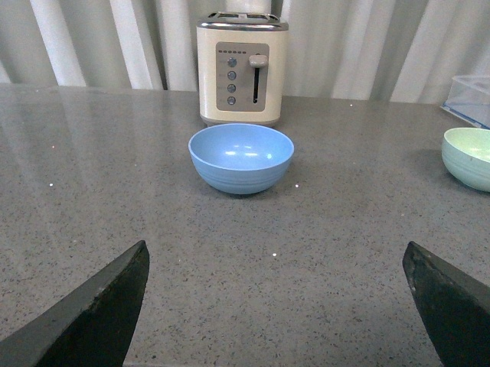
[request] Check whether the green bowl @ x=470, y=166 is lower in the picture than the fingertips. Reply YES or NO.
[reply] NO
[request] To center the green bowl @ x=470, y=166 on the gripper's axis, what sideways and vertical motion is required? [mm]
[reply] right by 288, then down by 104
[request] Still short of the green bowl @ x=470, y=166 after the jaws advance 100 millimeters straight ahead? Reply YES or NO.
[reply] YES
